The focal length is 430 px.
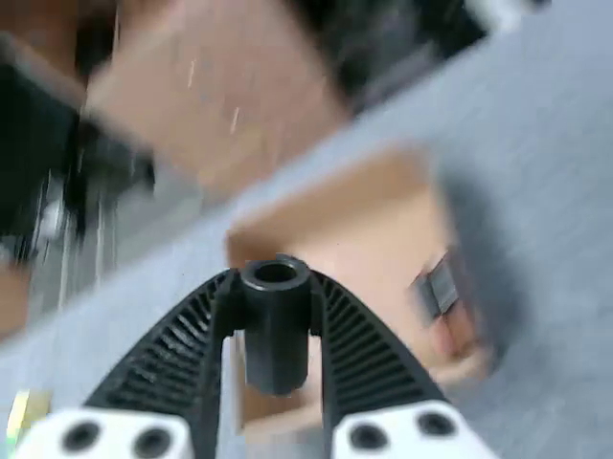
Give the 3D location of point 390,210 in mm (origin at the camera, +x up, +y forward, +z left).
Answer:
(12, 406, -84)

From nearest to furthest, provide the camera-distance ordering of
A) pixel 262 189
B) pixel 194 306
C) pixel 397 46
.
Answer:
pixel 194 306
pixel 262 189
pixel 397 46

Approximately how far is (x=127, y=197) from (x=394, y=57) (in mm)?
1231

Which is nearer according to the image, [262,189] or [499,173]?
[499,173]

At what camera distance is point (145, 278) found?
1.870 feet

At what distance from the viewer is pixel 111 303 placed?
23.21 inches

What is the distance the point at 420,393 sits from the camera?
0.086 m

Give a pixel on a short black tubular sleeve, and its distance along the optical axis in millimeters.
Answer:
(275, 338), 125 millimeters

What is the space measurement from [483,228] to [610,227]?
0.086m

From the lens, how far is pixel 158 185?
1797mm

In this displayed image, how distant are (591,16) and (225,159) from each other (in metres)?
1.021

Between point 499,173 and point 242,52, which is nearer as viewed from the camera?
point 499,173

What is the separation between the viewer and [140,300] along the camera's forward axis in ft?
1.825

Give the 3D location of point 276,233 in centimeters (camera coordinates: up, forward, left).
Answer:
(-1.0, 43.0, 2.4)

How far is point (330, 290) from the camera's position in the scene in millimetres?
126

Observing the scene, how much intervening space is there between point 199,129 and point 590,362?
41.66 inches

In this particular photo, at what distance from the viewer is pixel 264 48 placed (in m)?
1.021

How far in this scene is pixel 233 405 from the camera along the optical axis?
424mm
